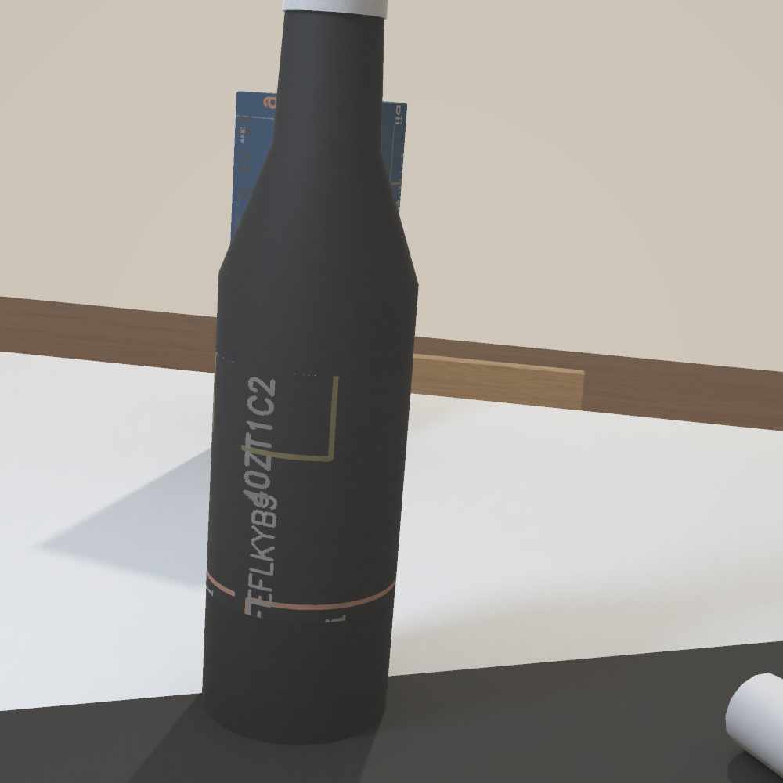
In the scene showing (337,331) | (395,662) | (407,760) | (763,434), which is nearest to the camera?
(337,331)

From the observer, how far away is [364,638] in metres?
0.378

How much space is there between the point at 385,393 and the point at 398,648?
0.132 m

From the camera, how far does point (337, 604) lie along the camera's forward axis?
1.210ft

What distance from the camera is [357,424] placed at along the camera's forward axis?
357 millimetres

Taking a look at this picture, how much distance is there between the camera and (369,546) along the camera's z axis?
371 mm

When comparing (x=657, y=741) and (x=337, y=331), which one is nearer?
(x=337, y=331)

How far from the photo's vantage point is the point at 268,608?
0.367m

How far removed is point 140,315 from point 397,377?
4.739 meters

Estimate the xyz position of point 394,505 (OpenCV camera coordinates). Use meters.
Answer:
(0.001, 0.035, 0.377)

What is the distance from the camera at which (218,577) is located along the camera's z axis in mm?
377

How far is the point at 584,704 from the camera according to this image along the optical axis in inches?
16.39

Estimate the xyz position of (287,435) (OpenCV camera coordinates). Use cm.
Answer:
(-3.0, 1.3, 35.4)

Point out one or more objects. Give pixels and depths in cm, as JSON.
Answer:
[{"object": "bottle", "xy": [311, 402], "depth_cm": 35.2}]

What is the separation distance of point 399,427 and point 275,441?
0.128 ft

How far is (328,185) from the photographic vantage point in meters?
0.348

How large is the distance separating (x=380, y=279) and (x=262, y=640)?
0.370ft

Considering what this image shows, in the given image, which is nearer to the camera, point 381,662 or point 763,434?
point 381,662
